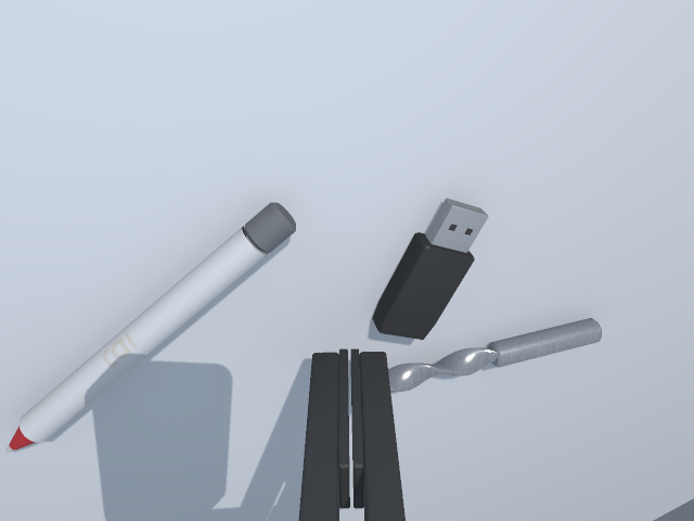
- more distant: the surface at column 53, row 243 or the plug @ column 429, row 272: plug @ column 429, row 272
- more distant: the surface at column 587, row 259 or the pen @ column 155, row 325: surface at column 587, row 259
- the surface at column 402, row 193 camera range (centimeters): 14.0
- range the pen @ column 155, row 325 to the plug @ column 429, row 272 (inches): 2.8
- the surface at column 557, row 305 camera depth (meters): 0.182
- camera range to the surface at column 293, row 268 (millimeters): 144
